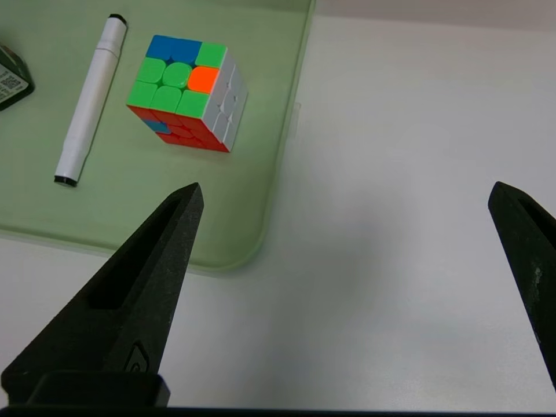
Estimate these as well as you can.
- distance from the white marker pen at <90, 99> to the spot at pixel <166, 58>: 9.4 centimeters.
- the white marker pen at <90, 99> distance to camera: 31.1 centimeters.
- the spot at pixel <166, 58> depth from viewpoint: 25.5 centimeters.
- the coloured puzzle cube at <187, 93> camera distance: 24.5 centimeters.
